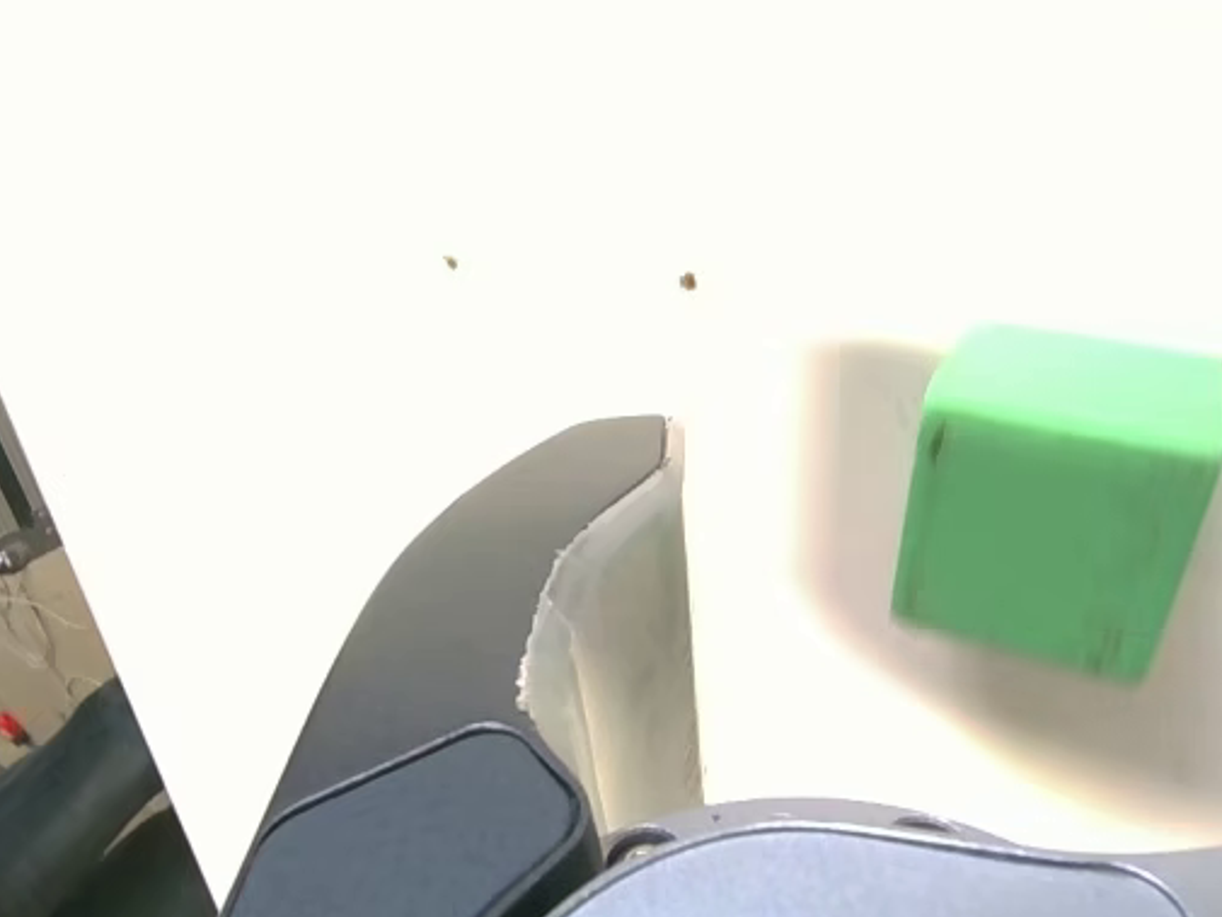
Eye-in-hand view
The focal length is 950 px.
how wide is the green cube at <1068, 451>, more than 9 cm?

No

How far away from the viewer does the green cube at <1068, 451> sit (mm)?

130

